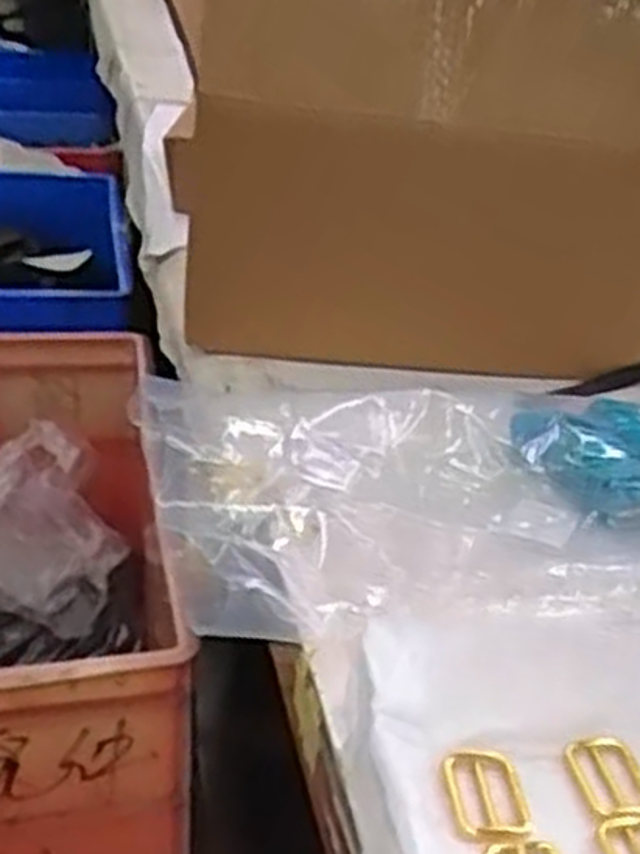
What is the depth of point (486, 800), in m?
0.445
